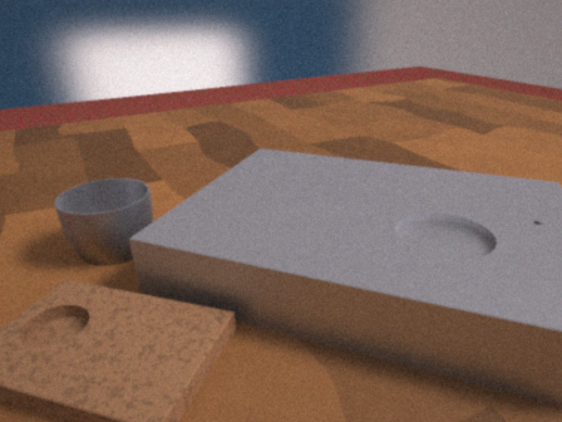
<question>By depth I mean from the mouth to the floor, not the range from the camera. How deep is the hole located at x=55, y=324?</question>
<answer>0.3 in.</answer>
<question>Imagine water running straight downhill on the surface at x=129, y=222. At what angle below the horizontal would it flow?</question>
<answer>87°.</answer>
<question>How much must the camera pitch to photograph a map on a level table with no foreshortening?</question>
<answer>64°.</answer>
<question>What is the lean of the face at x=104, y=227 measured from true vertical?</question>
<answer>3°.</answer>
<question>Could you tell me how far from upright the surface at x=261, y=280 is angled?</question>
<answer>0°.</answer>
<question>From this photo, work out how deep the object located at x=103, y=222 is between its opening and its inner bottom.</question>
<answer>1.3 in.</answer>
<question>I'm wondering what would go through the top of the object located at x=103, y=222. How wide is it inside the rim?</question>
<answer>2.0 in.</answer>
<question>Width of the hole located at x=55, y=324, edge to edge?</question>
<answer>1.1 in.</answer>
